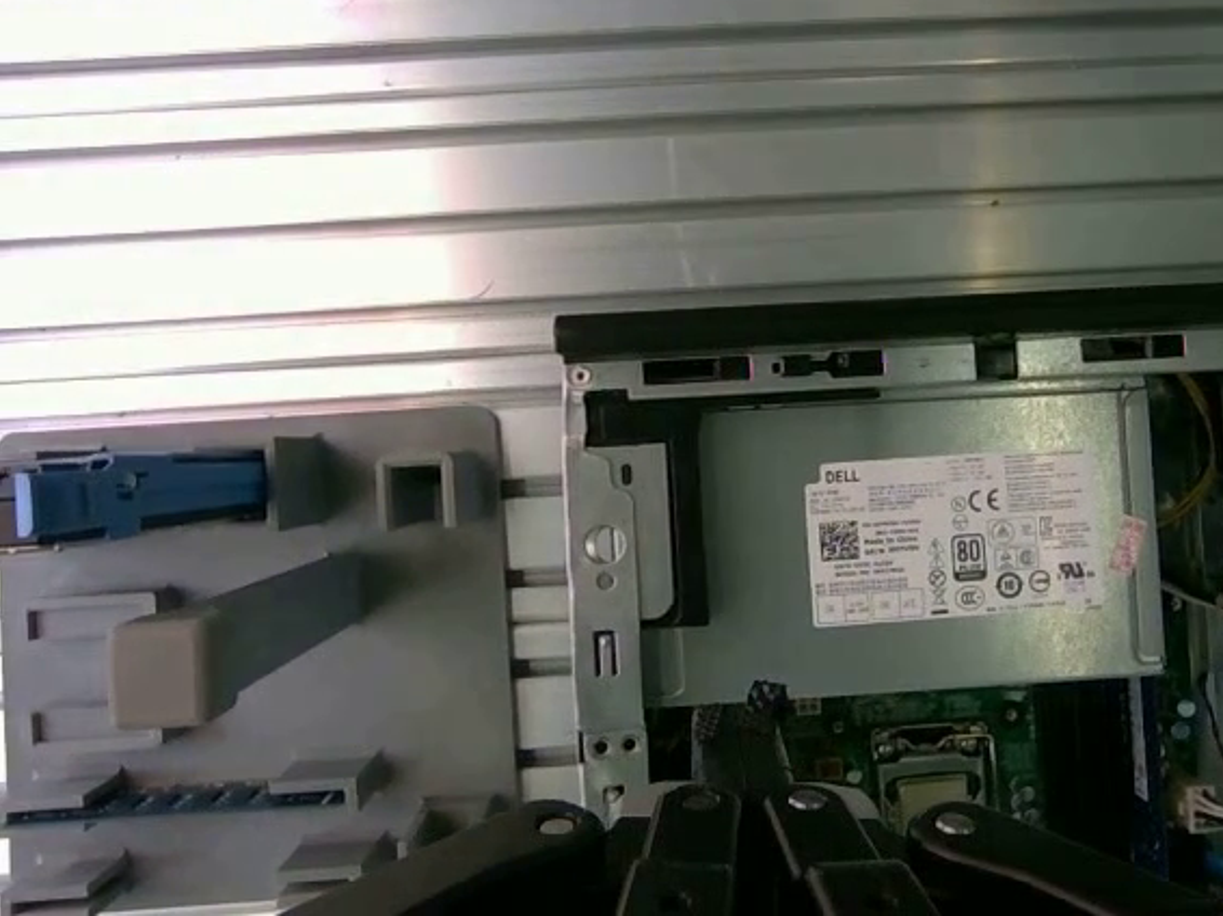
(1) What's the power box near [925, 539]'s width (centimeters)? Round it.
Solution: Maybe 8 centimeters.
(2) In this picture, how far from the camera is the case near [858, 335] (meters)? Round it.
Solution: Roughly 0.21 meters from the viewpoint.
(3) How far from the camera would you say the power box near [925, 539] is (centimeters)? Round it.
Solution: I'd estimate 22 centimeters.
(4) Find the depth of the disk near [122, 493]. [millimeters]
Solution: I'd estimate 246 millimeters.
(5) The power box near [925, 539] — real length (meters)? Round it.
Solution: 0.11 meters or so.
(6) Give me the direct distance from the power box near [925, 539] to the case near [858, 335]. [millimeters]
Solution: ~57 millimeters
